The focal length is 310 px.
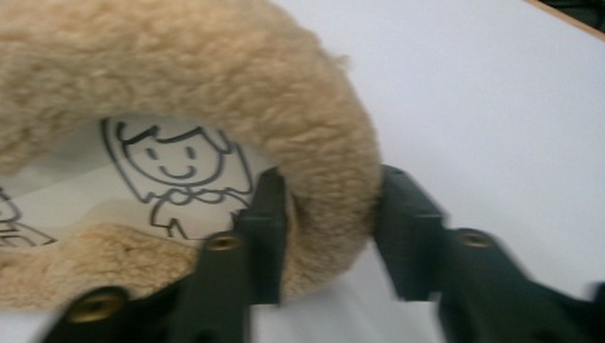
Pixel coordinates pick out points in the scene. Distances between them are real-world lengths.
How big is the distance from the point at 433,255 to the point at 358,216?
0.023 meters

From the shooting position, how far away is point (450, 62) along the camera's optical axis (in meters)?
0.218

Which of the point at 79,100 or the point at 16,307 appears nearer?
the point at 79,100

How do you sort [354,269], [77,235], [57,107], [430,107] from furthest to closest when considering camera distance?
[430,107] > [354,269] > [77,235] > [57,107]

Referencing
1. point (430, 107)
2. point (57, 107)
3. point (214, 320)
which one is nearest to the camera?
point (214, 320)

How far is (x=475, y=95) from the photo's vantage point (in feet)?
0.665

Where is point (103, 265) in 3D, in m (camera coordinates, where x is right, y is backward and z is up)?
(-0.071, -0.111, -0.033)

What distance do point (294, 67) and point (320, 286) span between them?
0.081 m

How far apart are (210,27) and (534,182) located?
0.186 metres

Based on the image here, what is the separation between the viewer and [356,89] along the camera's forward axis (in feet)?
0.688

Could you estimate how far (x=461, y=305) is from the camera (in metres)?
0.060

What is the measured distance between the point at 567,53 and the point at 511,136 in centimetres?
9.2

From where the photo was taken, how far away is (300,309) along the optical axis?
0.473 feet

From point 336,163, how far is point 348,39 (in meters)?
0.184

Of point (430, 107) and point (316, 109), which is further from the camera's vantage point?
point (430, 107)

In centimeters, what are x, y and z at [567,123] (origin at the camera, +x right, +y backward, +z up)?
(16.3, -18.9, 3.0)

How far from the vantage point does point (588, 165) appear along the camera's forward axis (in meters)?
0.174

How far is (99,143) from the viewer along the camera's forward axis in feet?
0.296

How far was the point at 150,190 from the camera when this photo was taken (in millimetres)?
103

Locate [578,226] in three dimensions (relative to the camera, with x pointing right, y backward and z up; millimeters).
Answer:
(142, -158, -28)

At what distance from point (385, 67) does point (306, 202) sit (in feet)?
0.539

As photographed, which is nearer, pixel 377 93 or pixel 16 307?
pixel 16 307

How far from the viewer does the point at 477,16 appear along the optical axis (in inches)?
9.47
